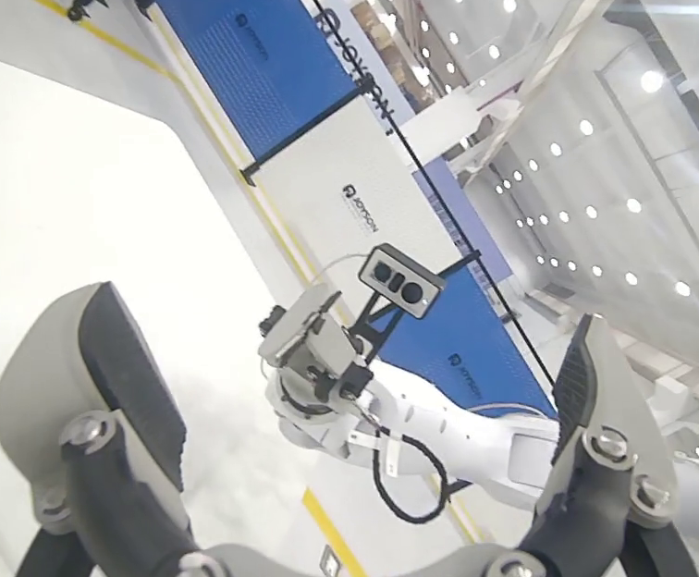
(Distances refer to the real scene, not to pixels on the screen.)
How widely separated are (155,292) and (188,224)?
0.190m

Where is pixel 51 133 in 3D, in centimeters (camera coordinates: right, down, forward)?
(-32.3, -16.7, 48.2)

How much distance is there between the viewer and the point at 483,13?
5.940 m

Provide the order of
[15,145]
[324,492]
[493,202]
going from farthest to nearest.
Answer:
1. [493,202]
2. [324,492]
3. [15,145]

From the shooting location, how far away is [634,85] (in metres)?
4.867

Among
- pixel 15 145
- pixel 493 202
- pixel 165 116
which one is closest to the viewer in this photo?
pixel 15 145

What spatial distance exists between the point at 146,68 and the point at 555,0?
4.348 m

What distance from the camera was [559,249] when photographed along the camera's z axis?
709.2 cm

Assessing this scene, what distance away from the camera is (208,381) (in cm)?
50.3

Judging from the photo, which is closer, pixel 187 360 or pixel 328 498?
pixel 187 360

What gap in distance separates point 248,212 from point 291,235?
1.505 ft

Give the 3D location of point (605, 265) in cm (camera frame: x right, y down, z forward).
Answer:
(409.4, -36.5, 685.7)

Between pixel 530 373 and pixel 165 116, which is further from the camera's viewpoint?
pixel 530 373

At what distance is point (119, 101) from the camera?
228.6cm

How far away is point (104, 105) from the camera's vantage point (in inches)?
24.09

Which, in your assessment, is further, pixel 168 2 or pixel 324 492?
pixel 168 2

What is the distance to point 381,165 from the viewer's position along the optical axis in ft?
10.722

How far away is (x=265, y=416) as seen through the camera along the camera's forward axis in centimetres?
57.7

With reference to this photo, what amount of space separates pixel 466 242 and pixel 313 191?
121.1cm

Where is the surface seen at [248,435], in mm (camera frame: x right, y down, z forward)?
(-119, 172, 519)

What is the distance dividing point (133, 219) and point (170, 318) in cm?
13.8

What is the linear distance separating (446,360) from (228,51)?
2.846 m

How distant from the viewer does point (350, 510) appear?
6.945 feet
